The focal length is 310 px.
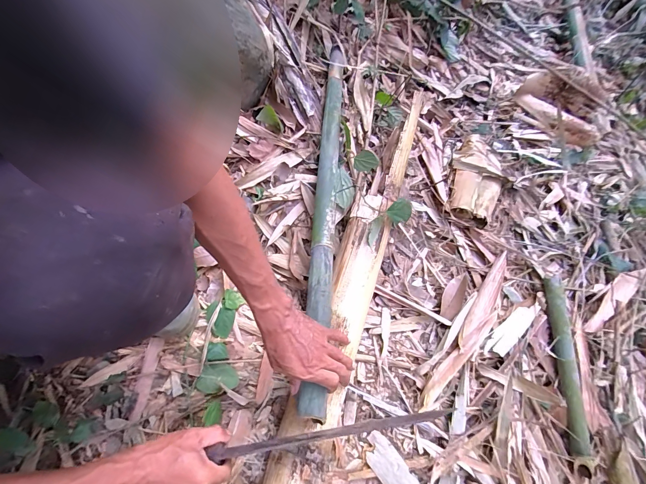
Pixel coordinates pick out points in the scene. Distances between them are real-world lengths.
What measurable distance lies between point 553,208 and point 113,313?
105.8cm

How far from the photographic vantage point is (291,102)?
75.7cm

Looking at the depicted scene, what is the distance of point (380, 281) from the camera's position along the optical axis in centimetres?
64.4

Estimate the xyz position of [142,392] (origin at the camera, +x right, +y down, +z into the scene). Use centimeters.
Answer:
(-27.1, 22.6, 47.4)

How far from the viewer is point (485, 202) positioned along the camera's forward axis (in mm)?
804

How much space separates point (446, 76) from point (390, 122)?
43.1cm

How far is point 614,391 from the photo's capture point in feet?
2.249

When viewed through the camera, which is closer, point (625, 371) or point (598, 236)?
point (625, 371)

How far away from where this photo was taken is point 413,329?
0.619 m

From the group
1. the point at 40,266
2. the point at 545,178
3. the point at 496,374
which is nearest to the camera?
the point at 40,266

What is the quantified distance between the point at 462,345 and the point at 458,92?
0.853 m

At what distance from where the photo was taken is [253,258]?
358 millimetres

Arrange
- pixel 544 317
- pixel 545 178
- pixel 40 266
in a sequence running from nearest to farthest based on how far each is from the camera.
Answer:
pixel 40 266
pixel 544 317
pixel 545 178

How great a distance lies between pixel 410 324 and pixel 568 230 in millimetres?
597

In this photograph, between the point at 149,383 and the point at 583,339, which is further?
the point at 583,339

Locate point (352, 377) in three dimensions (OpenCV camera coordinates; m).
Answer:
(0.052, 0.236, 0.548)

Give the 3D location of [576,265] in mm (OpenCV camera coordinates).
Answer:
(654, 59, 811)

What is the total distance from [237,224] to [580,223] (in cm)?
99.4

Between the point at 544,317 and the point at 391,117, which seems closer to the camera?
the point at 544,317

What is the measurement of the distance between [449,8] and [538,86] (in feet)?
1.371

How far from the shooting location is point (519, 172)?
0.931m

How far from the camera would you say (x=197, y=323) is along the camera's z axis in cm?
52.5

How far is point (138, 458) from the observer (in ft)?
1.109
